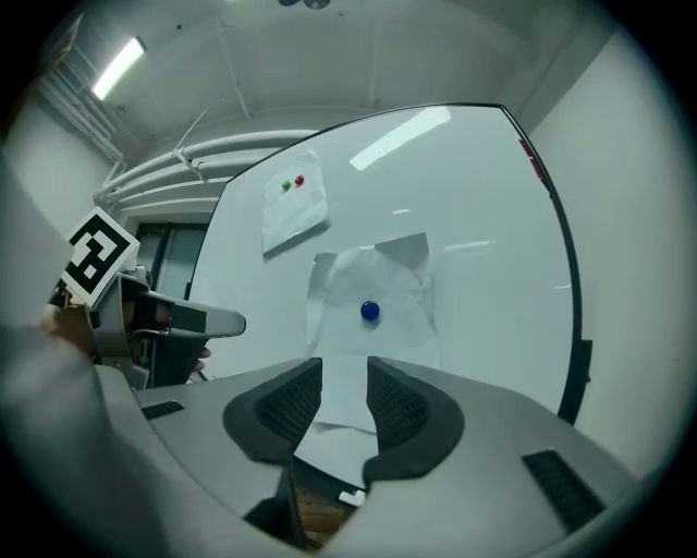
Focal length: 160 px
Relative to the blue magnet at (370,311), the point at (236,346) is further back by 5 in.
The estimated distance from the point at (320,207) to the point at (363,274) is 7 in.
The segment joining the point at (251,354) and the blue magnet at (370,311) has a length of 12 in.
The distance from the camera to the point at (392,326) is 9 in.
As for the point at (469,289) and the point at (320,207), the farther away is the point at (320,207).
